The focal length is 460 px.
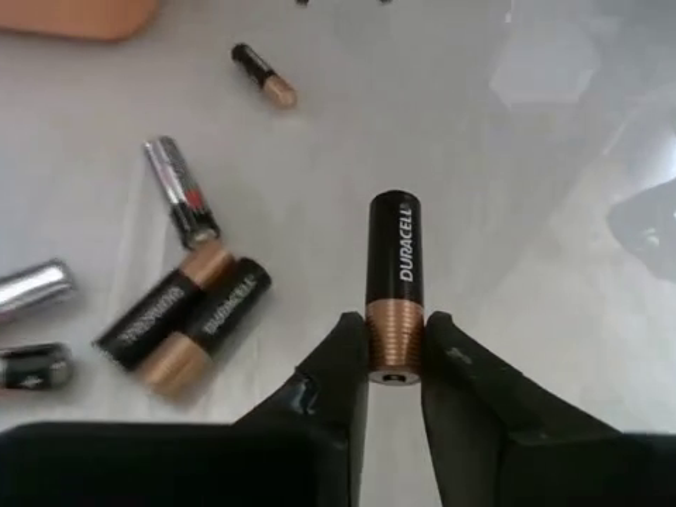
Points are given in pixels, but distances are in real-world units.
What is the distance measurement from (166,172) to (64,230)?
0.043m

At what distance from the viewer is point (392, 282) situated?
103 mm

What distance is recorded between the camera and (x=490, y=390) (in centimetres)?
6.7

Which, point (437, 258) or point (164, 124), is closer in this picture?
point (437, 258)

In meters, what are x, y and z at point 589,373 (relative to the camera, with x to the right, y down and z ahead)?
(0.083, 0.040, 0.149)

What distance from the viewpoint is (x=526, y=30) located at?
10.27 inches

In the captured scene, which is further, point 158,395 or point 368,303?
point 158,395

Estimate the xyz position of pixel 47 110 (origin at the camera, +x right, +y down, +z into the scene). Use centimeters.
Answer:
(-12.8, -6.3, 19.8)

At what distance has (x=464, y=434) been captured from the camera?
6.9cm

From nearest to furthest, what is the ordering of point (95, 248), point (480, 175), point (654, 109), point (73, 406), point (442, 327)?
point (442, 327) → point (73, 406) → point (95, 248) → point (480, 175) → point (654, 109)

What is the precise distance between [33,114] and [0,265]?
0.078 meters

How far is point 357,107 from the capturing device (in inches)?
8.37

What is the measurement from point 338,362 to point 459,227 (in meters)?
0.115

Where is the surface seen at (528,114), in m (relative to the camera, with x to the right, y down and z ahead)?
(0.092, -0.067, 0.220)

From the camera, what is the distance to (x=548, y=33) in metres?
0.261

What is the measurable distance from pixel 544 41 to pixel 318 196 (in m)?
0.173

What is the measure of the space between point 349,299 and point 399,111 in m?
0.102

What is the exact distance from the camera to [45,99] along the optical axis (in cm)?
20.2

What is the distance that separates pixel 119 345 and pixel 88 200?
0.072 m

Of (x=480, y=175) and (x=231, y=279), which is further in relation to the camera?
(x=480, y=175)

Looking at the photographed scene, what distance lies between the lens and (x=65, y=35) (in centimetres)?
22.0

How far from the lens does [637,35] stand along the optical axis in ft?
0.875

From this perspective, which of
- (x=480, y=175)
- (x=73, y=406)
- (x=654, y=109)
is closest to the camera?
(x=73, y=406)
